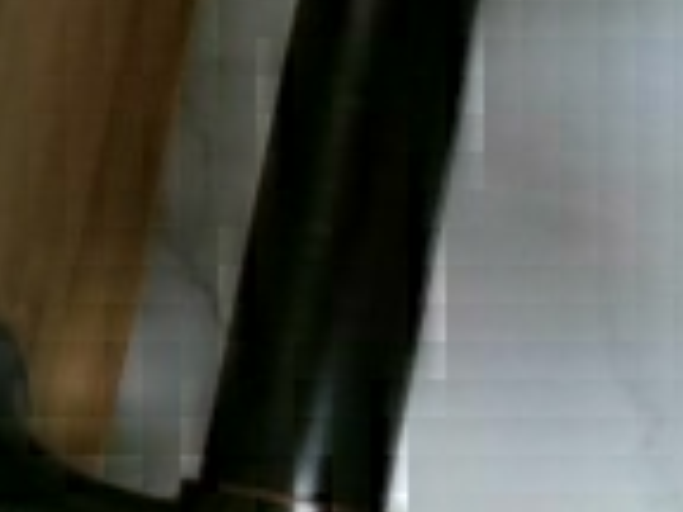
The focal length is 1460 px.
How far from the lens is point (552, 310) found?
0.806ft

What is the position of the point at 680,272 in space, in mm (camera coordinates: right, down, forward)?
(56, 3, 245)

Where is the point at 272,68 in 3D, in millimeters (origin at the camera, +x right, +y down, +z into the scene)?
(-12, -32, 252)

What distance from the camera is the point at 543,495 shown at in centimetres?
24.1

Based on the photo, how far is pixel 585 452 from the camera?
24.1cm

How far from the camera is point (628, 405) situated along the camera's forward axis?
24.2 centimetres

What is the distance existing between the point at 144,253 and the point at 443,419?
0.057m

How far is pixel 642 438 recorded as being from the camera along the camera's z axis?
0.241 m

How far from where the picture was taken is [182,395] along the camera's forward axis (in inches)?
9.62

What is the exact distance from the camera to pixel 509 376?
24.4 cm

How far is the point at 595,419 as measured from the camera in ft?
0.795

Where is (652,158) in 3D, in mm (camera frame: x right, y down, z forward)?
(52, -16, 249)

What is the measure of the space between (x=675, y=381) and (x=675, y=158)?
3.8 cm

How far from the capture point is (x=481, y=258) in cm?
24.8
